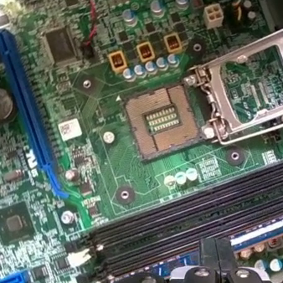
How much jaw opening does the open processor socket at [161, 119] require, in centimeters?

That'd be about 3.9 centimeters.

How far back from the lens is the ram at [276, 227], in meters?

0.187 meters or so.

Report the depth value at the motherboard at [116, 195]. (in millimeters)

Close to 210 millimeters.

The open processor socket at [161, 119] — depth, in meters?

Around 0.212 meters.

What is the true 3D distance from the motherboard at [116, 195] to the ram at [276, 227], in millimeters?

I'd say 100 millimeters.

